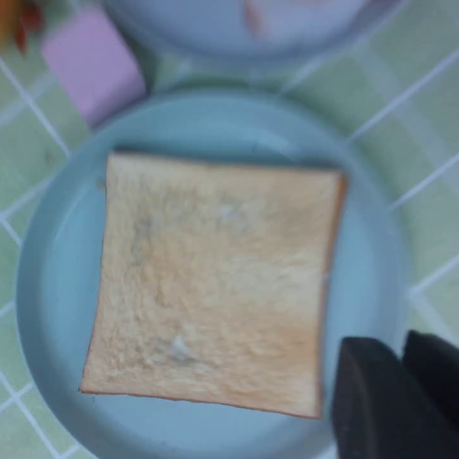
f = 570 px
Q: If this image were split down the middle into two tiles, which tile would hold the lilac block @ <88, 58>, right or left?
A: Left.
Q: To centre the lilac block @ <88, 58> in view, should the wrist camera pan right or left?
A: Left.
